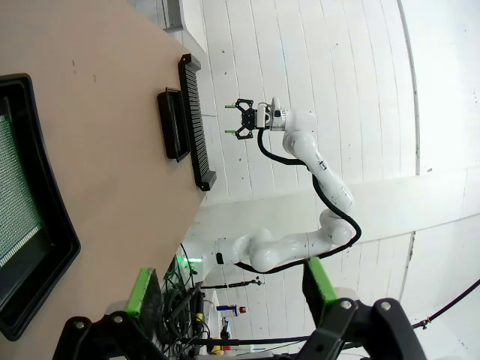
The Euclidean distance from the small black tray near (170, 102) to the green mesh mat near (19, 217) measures 0.532 m.
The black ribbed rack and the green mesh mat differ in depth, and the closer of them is the green mesh mat.
